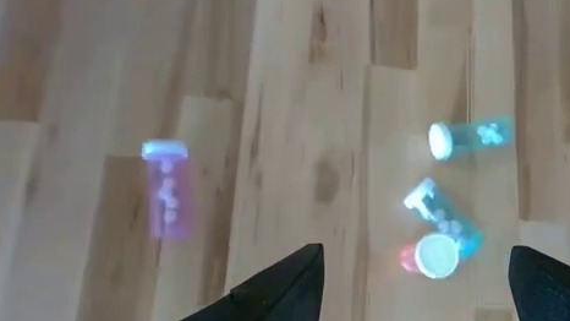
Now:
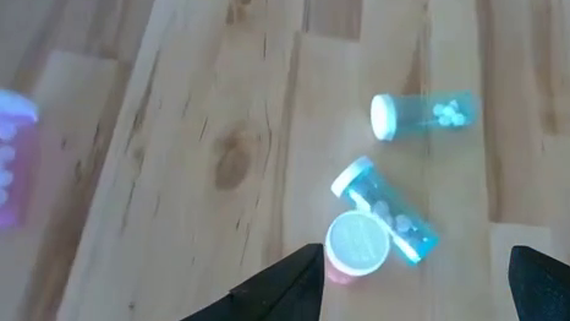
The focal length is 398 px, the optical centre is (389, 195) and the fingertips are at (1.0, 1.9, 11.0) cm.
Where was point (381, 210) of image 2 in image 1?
[439, 216]
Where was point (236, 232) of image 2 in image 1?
[335, 236]
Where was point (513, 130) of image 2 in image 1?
[540, 143]
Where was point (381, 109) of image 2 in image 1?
[439, 137]
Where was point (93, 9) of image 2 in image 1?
[206, 57]
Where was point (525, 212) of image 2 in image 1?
[547, 211]
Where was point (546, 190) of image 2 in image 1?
[564, 193]
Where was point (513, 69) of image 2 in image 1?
[542, 87]
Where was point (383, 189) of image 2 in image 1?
[440, 199]
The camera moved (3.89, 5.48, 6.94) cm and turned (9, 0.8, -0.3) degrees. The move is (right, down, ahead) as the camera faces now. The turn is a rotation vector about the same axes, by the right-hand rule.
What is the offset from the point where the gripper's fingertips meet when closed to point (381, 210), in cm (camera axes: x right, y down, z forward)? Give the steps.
In image 1: (439, 216)
Lens distortion: small
Corrected for the turn = (439, 216) rotated by (-9, -0.8, 0.3) degrees = (434, 280)
Parallax in y = 280 − 210 = 70 px
Pixels from centre = 280 − 195 = 85 px
Depth = (focal length × move down − pixels from centre × move ahead) ÷ parallax = (398 × 5.48 − 85 × 6.94) ÷ 70 = (2181.04 − 589.9) ÷ 70 = 1591.14 ÷ 70 = 22.7 cm
Right of the camera = (x − centre x) × depth ÷ focal length = (381 − 389) × 22.7 ÷ 398 = -0.5 cm
Down from the camera = (y − centre y) × depth ÷ focal length = (210 − 195) × 22.7 ÷ 398 = 0.9 cm
From the fingertips = (right, down, depth) − fingertips = (-0.5, 0.9, 22.7) − (1.0, 1.9, 11.0) = (-1.5, -1.0, 11.7) cm
If I closed now, would that point be between the fingertips? no
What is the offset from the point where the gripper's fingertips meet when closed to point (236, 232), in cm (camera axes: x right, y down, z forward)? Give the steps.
In image 1: (335, 236)
Lens distortion: small
Corrected for the turn = (335, 236) rotated by (-9, -0.8, 0.3) degrees = (327, 301)
Parallax in x = 327 − 236 = 91 px
Pixels from centre = 327 − 389 = -62 px
Depth = (focal length × move right − pixels from centre × move ahead) ÷ parallax = (398 × 3.89 − (-62) × 6.94) ÷ 91 = (1548.22 − (-430.28)) ÷ 91 = 1978.5 ÷ 91 = 21.7 cm
Right of the camera = (x − centre x) × depth ÷ focal length = (236 − 389) × 21.7 ÷ 398 = -8.3 cm
Down from the camera = (y − centre y) × depth ÷ focal length = (232 − 195) × 21.7 ÷ 398 = 2.0 cm
From the fingertips = (right, down, depth) − fingertips = (-8.3, 2.0, 21.7) − (1.0, 1.9, 11.0) = (-9.3, 0.1, 10.7) cm
If I closed now, would that point be between the fingertips? no
